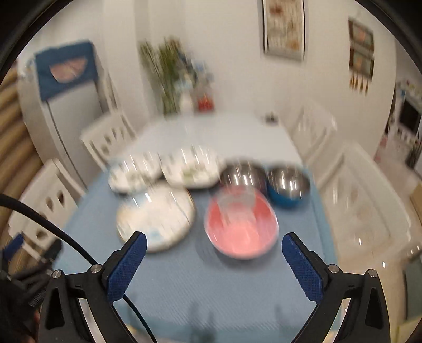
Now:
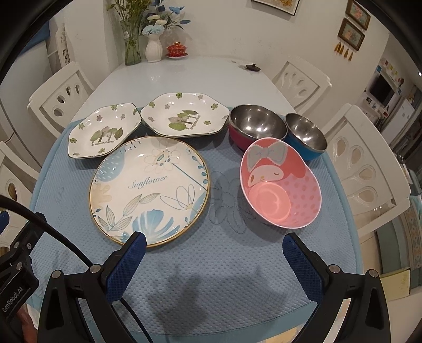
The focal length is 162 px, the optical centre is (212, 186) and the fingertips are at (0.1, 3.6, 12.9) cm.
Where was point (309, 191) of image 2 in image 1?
[269, 232]
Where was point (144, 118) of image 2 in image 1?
[163, 167]
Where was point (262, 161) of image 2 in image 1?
[235, 207]
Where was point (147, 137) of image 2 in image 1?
[163, 182]
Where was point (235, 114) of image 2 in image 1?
[229, 171]
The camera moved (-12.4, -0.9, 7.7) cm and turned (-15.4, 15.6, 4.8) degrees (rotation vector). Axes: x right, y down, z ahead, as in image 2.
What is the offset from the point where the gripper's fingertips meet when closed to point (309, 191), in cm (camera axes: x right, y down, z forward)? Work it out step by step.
Same point in image 1: (269, 232)
Lens distortion: too large to triangulate
Estimated depth ≈ 22.3 cm
Right of the camera ≈ 15.3 cm
Down from the camera ≈ 0.9 cm
Offset = (right, down, depth) - fingertips = (15.3, 0.9, 22.3) - (0.1, 3.6, 12.9) = (15.2, -2.7, 9.4) cm
If I closed now, would that point be between the fingertips? no
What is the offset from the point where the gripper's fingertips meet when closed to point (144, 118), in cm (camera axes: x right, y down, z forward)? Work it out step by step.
Same point in image 1: (163, 167)
Lens distortion: too large to triangulate
Estimated depth ≈ 28.2 cm
Right of the camera ≈ -13.4 cm
Down from the camera ≈ -13.5 cm
Offset = (right, down, depth) - fingertips = (-13.4, -13.5, 28.2) - (0.1, 3.6, 12.9) = (-13.5, -17.1, 15.3) cm
If I closed now, would that point be between the fingertips? no
